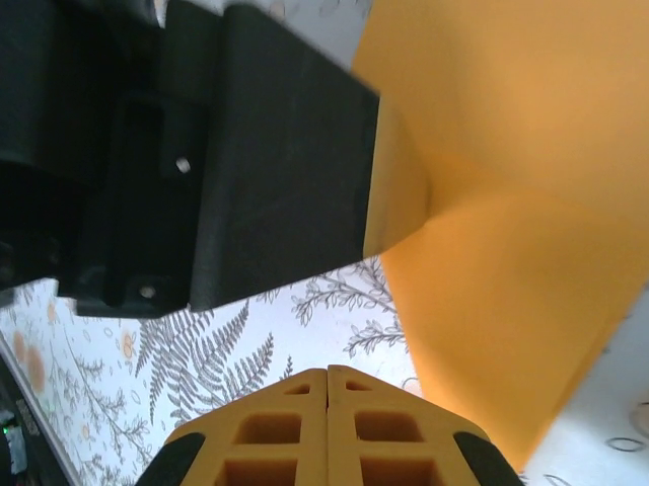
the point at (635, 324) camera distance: 90 millimeters
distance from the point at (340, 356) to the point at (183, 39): 108 millimeters
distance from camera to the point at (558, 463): 101 millimeters
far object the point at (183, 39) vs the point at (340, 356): the point at (340, 356)
